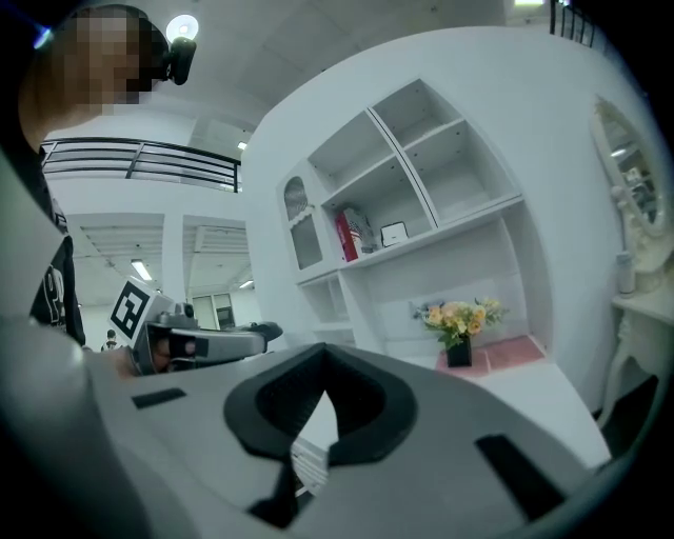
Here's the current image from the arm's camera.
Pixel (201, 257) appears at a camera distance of 268cm.
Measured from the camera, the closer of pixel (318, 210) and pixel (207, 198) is pixel (318, 210).
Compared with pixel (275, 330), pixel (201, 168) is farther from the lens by 66cm.
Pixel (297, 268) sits 84cm from the camera.
